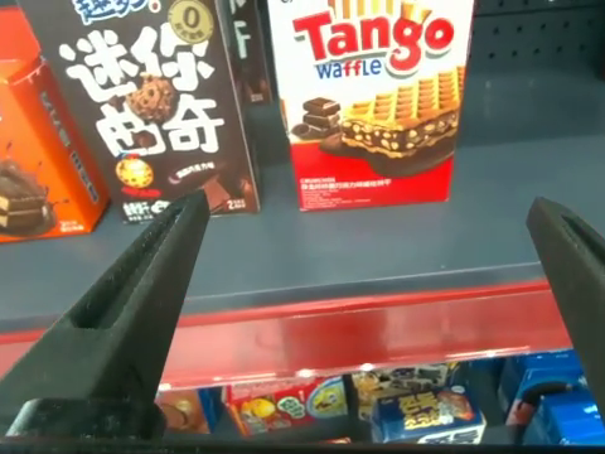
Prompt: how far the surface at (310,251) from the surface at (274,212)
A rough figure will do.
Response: 2 in

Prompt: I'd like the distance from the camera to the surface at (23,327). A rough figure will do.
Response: 9 in

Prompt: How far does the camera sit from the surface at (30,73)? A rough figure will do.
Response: 9 in

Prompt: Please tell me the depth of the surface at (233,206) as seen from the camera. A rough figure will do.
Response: 11 in

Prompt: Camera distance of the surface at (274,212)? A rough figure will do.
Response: 11 in

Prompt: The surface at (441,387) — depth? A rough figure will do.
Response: 17 in

